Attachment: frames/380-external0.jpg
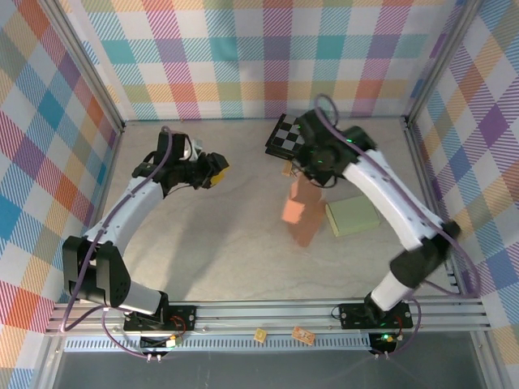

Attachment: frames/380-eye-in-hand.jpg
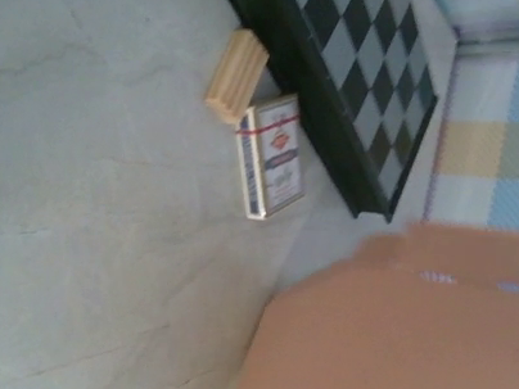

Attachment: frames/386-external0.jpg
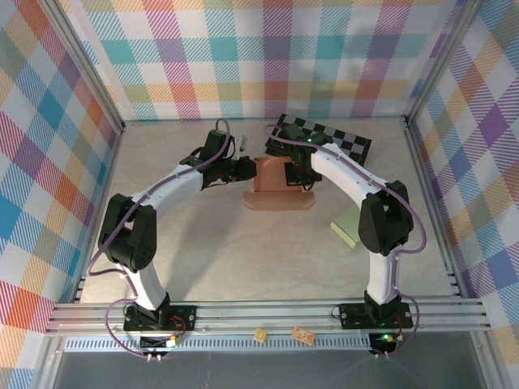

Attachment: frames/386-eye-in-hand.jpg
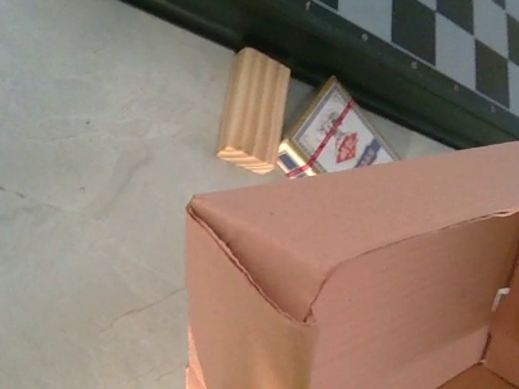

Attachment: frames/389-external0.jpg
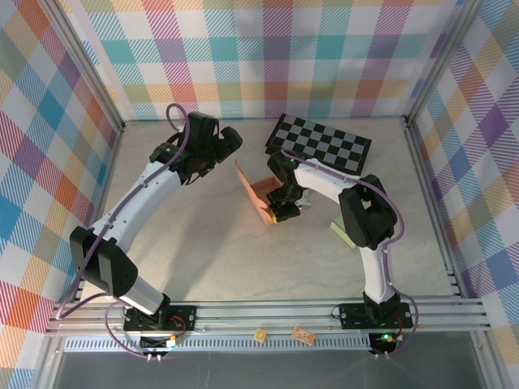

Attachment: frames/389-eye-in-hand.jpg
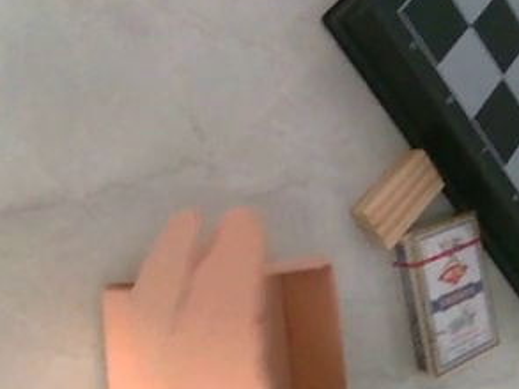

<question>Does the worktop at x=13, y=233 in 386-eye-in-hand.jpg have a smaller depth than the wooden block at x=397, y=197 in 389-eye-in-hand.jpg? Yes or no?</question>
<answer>yes</answer>
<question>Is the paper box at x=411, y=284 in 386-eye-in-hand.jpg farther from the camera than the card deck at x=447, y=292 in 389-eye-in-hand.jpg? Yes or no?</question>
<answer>no</answer>
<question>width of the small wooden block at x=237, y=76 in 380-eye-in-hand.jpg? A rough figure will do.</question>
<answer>around 3 centimeters</answer>
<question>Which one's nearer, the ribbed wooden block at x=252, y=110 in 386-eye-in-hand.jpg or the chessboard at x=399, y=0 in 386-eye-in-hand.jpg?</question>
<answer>the ribbed wooden block</answer>
